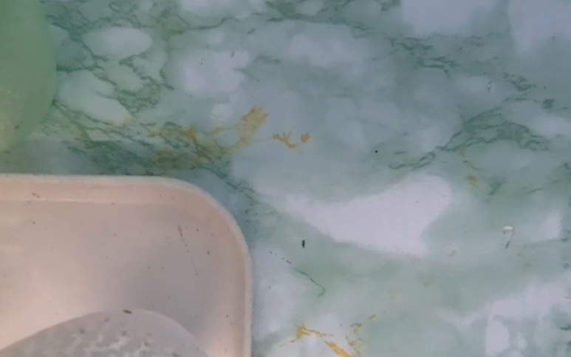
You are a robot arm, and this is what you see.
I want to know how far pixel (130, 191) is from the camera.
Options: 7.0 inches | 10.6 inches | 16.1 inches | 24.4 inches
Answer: 7.0 inches
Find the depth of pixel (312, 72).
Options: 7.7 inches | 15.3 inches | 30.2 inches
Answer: 7.7 inches
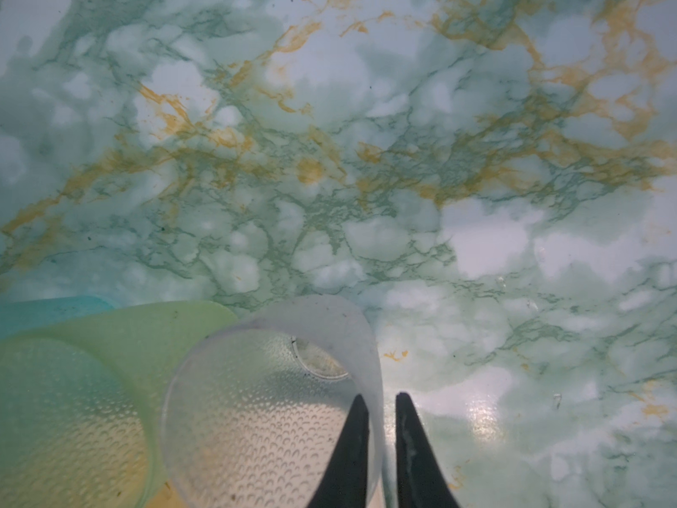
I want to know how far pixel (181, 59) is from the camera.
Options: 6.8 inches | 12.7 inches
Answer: 6.8 inches
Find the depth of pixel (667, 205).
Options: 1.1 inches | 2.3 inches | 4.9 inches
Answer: 4.9 inches
